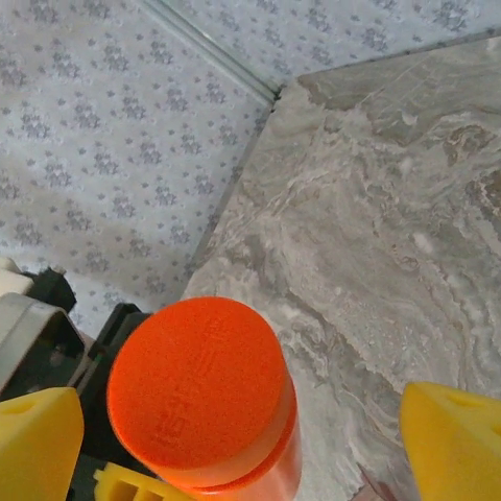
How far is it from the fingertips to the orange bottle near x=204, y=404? 15 millimeters.
